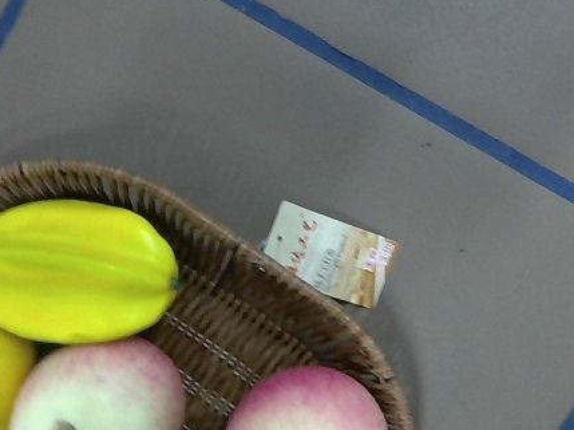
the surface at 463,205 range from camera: 352 mm.
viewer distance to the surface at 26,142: 371 mm.
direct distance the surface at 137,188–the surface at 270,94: 95 mm.
